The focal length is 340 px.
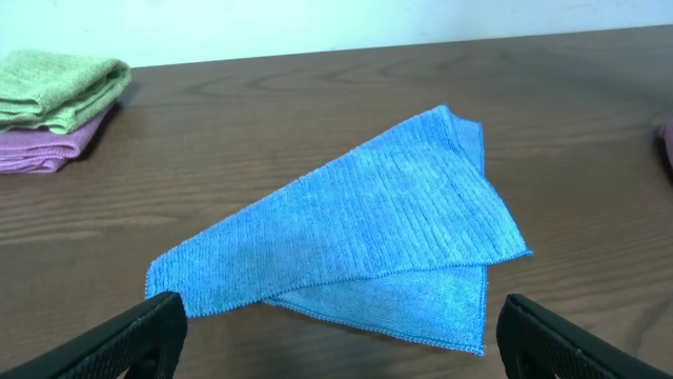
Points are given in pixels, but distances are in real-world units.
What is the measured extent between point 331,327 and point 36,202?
300mm

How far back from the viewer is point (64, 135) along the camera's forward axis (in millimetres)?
348

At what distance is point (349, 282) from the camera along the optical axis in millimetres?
262

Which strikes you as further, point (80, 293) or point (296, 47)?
point (296, 47)

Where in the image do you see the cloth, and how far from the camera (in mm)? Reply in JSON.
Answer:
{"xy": [358, 232], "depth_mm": 297}

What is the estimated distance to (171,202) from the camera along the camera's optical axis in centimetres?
32.1

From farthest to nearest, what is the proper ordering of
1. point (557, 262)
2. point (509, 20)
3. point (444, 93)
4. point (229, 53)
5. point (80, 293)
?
1. point (509, 20)
2. point (229, 53)
3. point (444, 93)
4. point (557, 262)
5. point (80, 293)

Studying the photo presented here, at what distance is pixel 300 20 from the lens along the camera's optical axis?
57.6cm

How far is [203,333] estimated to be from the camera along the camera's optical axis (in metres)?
0.231

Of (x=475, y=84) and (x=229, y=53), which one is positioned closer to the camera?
(x=475, y=84)

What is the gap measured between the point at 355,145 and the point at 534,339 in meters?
0.332

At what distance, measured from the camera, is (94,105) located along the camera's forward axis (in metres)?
0.384

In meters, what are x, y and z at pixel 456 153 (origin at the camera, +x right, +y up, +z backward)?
(0.132, 0.042, -0.384)

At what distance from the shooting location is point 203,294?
25.0 cm

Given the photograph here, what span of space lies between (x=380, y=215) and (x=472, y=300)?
0.341 ft

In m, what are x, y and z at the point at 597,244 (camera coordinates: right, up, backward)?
(0.228, -0.048, -0.298)

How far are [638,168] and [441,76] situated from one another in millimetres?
285

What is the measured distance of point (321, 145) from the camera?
39.5cm
